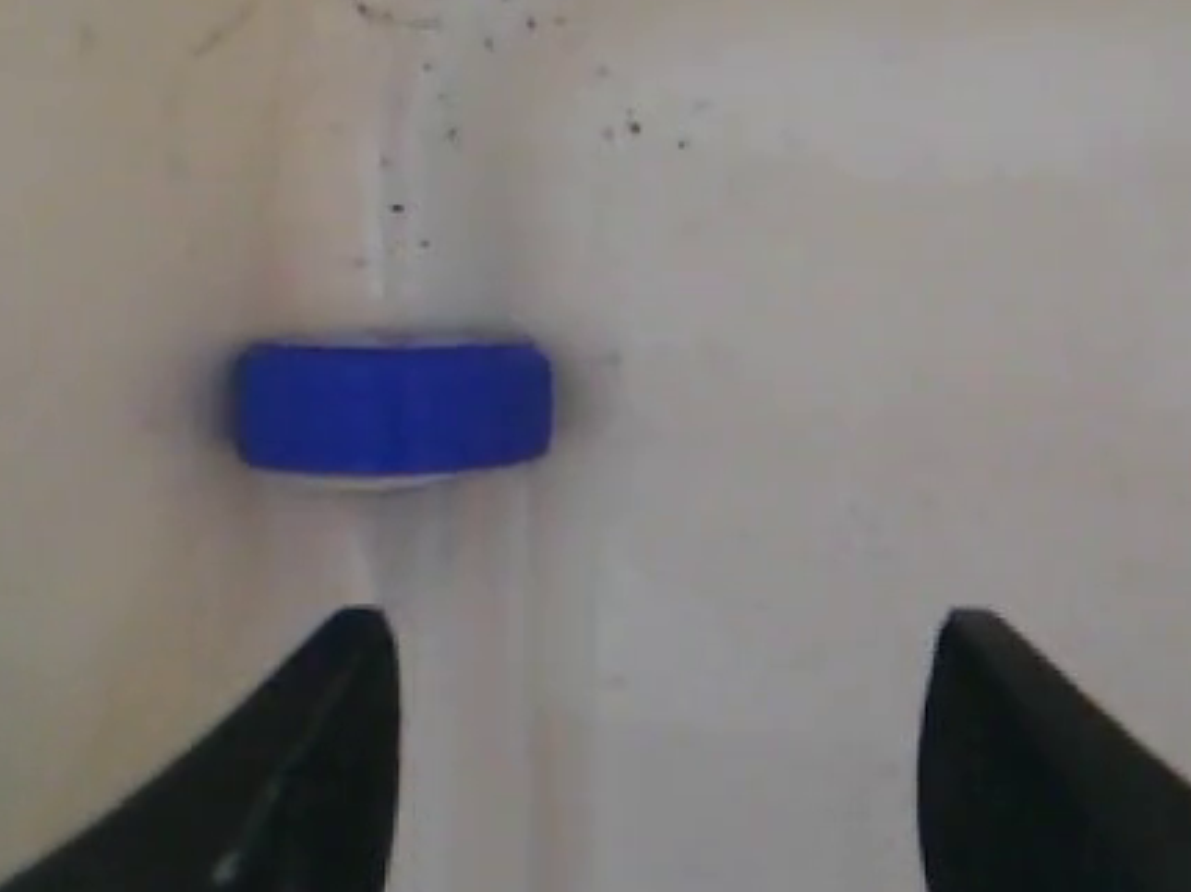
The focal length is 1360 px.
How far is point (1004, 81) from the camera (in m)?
0.143
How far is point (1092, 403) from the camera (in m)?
0.143
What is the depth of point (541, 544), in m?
0.157
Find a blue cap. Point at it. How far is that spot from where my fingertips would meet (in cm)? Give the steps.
Where the fingertips would meet: pixel (669, 708), depth ≈ 12.0 cm
Blue cap: pixel (361, 411), depth ≈ 13.9 cm
Forward = object depth - fingertip depth = 13.9 - 12.0 = 1.9 cm
Right of the fingertips ≈ -3.2 cm
Down from the fingertips ≈ -2.5 cm
Total distance = √(forward² + right² + down²) = √(1.9² + (-3.2)² + (-2.5)²) = 4.5 cm
